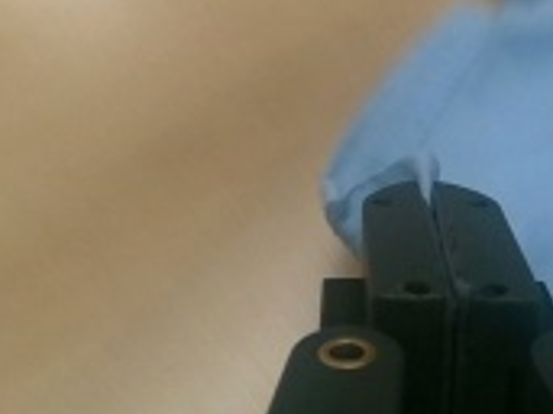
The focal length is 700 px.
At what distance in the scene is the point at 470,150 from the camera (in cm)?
15.9

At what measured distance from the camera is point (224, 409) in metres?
0.127

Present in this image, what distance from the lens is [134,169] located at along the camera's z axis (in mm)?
152

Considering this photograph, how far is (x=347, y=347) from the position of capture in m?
0.077

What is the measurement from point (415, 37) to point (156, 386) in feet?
0.313

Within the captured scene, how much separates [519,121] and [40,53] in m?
0.112

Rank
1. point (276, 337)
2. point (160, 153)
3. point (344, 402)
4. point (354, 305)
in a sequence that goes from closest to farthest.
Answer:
point (344, 402)
point (354, 305)
point (276, 337)
point (160, 153)

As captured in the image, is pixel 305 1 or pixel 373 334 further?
pixel 305 1

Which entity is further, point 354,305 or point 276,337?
point 276,337

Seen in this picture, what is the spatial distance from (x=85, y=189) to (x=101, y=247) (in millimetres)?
14

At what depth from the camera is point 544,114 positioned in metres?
0.162

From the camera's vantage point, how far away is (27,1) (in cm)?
17.6

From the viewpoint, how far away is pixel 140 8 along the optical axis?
173mm

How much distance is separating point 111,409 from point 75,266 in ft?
0.097

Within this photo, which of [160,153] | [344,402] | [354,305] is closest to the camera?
[344,402]

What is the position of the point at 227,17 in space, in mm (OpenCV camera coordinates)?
(-11, -45, 169)

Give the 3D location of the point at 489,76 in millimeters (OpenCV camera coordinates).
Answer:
(52, -32, 165)

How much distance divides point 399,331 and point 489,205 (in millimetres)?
40

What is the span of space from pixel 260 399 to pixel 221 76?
0.073 meters

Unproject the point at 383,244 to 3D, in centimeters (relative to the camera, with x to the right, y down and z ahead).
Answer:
(1.4, 0.5, 9.3)

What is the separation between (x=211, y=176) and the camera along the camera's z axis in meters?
0.149

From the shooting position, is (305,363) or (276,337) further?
(276,337)

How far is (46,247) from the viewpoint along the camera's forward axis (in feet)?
0.476
